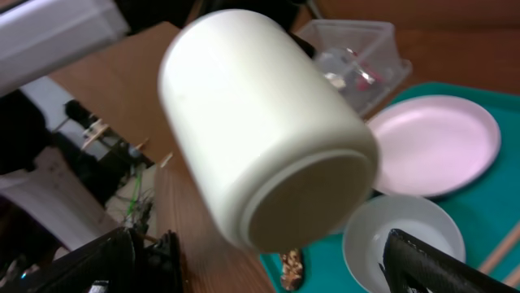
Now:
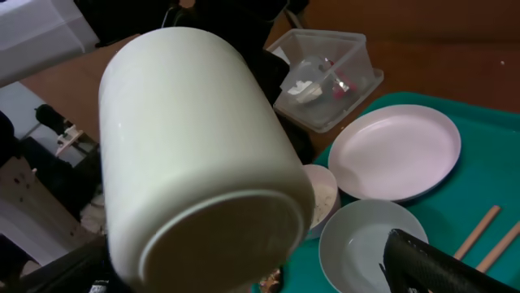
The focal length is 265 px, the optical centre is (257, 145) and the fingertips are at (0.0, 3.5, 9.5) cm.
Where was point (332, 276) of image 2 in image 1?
[357, 272]
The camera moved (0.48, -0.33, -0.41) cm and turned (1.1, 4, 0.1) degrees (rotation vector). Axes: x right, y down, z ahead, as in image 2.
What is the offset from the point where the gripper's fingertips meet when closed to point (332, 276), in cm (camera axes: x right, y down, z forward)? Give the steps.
In image 1: (357, 272)
Lens distortion: small
Without the rotation = (357, 272) rotated by (-1.1, -4, -0.1) degrees = (337, 275)
Disparity in x = 337 - 332 = 5 px, too small to triangulate
Depth by eye ~ 30.5 cm
Right of the camera = (x - centre x) * depth / focal length = (332 - 257) * 30.5 / 265 = 8.6 cm
Down from the camera = (y - centre y) * depth / focal length = (276 - 145) * 30.5 / 265 = 15.1 cm
From the fingertips = (right, down, depth) - fingertips = (8.6, 15.1, 30.5) - (0.0, 3.5, 9.5) = (8.6, 11.6, 21.0) cm
Between the fingers? no
